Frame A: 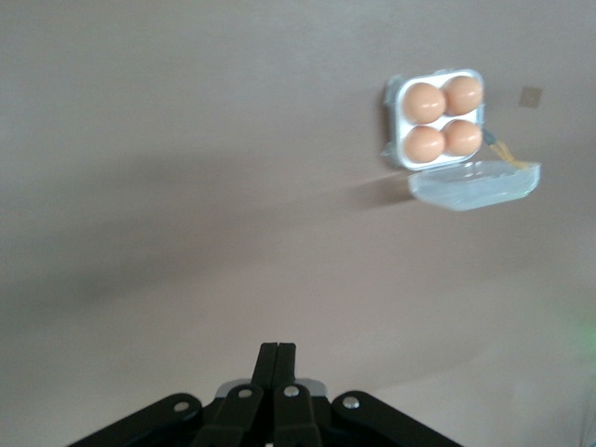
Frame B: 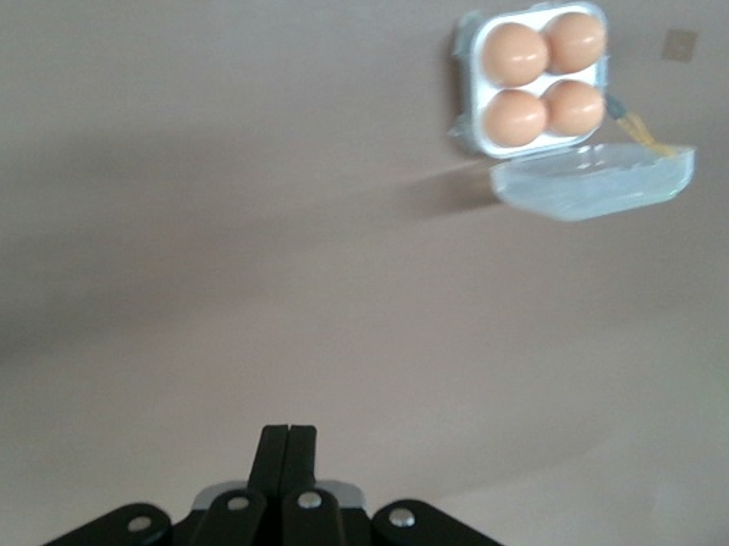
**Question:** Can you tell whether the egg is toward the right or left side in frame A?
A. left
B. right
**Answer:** B.

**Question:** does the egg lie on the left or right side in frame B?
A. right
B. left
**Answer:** A.

